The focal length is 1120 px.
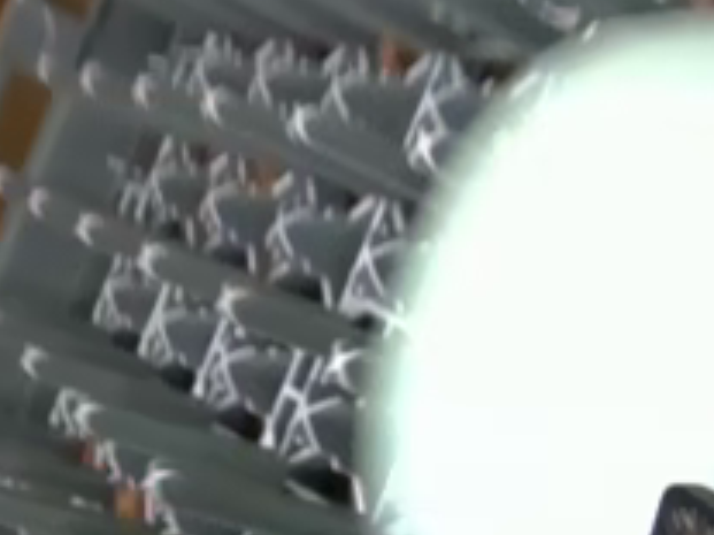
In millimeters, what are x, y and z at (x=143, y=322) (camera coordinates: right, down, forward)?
(-93, 24, 482)

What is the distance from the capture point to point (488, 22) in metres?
0.341

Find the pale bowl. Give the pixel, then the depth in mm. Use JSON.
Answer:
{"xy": [698, 319], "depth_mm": 153}

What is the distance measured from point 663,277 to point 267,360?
0.254m

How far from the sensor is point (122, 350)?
19.19 inches

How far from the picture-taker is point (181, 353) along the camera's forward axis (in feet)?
1.455

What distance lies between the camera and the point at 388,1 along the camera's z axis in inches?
15.27

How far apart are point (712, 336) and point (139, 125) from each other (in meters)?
0.415

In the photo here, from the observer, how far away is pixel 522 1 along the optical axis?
0.341 metres

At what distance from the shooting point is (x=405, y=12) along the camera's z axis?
1.268ft

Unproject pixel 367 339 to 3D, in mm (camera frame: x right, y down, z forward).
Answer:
(2, 22, 369)

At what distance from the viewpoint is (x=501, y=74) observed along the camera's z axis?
1.185 feet

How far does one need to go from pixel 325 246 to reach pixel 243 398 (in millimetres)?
64

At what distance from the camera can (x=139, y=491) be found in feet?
1.505

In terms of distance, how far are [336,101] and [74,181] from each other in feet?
0.601
